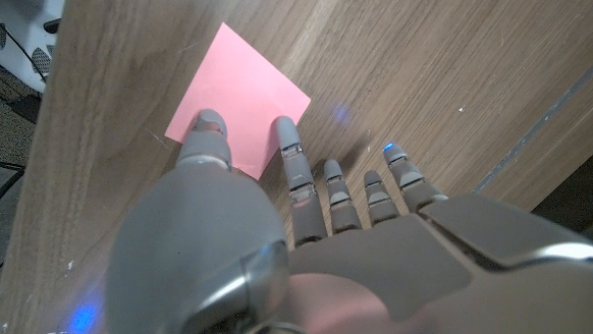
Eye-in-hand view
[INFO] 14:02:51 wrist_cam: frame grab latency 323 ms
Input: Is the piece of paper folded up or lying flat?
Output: The paper is lying flat.
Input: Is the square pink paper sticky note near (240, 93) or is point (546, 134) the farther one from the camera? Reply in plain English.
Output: For the square pink paper sticky note near (240, 93) versus point (546, 134), the deeper object is point (546, 134).
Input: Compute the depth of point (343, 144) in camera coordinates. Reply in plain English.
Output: Looking through the camera, point (343, 144) is about 0.215 m away.
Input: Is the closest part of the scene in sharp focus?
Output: No, it's a bit blurry.
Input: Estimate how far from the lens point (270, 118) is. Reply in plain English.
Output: Seen from the camera, point (270, 118) lies at a depth of 0.178 m.
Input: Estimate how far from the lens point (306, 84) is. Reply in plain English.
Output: The estimated depth of point (306, 84) from the camera is 0.174 m.
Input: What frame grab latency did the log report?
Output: The log reported a frame grab latency of 323 ms.
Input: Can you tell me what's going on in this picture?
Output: A gray robotic hand is reaching down over a pink square of paper on a wooden surface, with its thumb and a finger over the paper.
